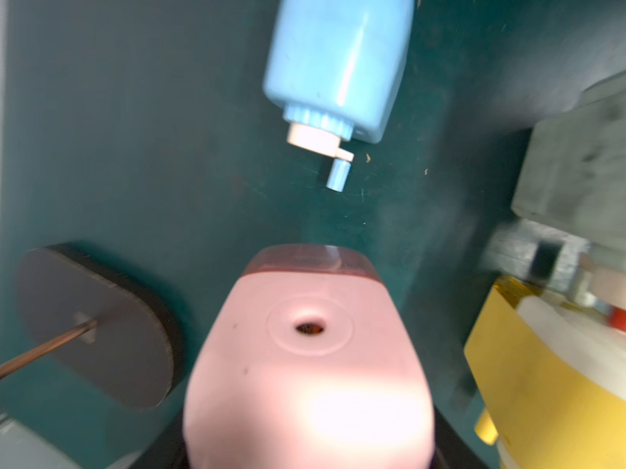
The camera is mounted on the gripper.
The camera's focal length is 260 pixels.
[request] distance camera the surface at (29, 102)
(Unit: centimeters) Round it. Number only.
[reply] 26
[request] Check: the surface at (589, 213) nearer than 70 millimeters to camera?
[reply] no
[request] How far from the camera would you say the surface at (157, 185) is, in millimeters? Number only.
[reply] 235
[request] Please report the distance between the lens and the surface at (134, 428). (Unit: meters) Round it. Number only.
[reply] 0.30
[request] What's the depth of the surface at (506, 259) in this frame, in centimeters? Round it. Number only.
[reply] 17
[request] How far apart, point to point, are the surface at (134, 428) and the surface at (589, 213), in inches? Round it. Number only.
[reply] 17
